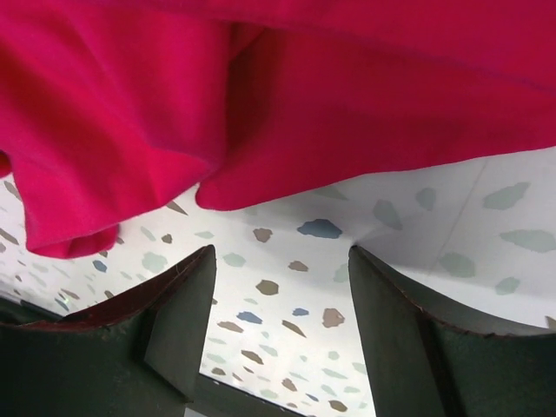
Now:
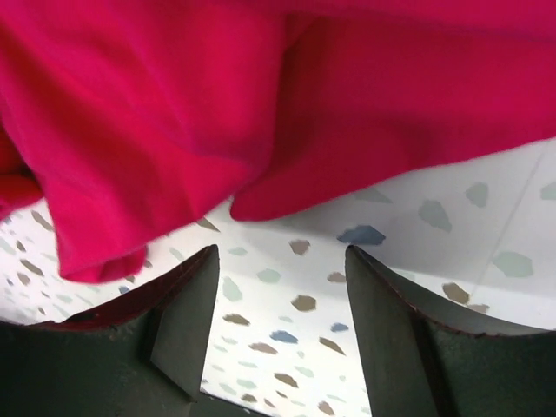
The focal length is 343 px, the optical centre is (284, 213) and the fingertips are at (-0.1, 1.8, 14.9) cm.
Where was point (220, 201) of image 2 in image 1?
[182, 191]
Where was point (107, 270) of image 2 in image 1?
[76, 246]
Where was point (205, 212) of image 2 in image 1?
[169, 200]
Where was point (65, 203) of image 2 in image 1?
[31, 181]
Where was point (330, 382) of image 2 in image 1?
[293, 361]
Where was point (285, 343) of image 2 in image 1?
[250, 323]
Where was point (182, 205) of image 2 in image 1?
[146, 191]
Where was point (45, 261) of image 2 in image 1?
[20, 230]
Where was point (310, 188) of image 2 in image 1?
[271, 182]
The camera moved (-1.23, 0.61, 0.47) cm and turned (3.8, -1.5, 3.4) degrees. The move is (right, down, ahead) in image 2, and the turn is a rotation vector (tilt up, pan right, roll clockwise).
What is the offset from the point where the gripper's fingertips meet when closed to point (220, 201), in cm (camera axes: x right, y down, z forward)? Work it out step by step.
Same point in image 1: (182, 191)
Lens distortion: small
With the camera's turn undone = (182, 191) rotated by (-3.8, 1.5, -3.4) degrees = (191, 220)
Disparity in x = 191 - 220 = -29 px
Pixels from centre = 191 - 284 = -93 px
Depth = (focal length × move right - pixels from centre × move ahead) / disparity = (343 × (-1.23) - (-93) × 0.47) / (-29) = (-421.89 - (-43.71)) / (-29) = -378.18 / (-29) = 13.0 cm
Right of the camera = (x - centre x) × depth / focal length = (220 - 284) × 13.0 / 343 = -2.4 cm
Down from the camera = (y - centre y) × depth / focal length = (201 - 213) × 13.0 / 343 = -0.5 cm
Offset = (right, down, depth) - fingertips = (-2.4, -0.5, 13.0) - (-0.1, 1.8, 14.9) = (-2.3, -2.3, -1.9) cm
Is that point where the fingertips would close? no
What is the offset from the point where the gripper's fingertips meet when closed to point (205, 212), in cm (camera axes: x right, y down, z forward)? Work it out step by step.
Same point in image 1: (169, 200)
Lens distortion: small
With the camera's turn undone = (169, 200) rotated by (-3.8, 1.5, -3.4) degrees = (179, 229)
Disparity in x = 179 - 205 = -26 px
Pixels from centre = 179 - 284 = -105 px
Depth = (focal length × move right - pixels from centre × move ahead) / disparity = (343 × (-1.23) - (-105) × 0.47) / (-26) = (-421.89 - (-49.35)) / (-26) = -372.54 / (-26) = 14.3 cm
Right of the camera = (x - centre x) × depth / focal length = (205 - 284) × 14.3 / 343 = -3.3 cm
Down from the camera = (y - centre y) × depth / focal length = (212 - 213) × 14.3 / 343 = 0.0 cm
Offset = (right, down, depth) - fingertips = (-3.3, 0.0, 14.3) - (-0.1, 1.8, 14.9) = (-3.2, -1.8, -0.6) cm
Is that point where the fingertips would close? maybe
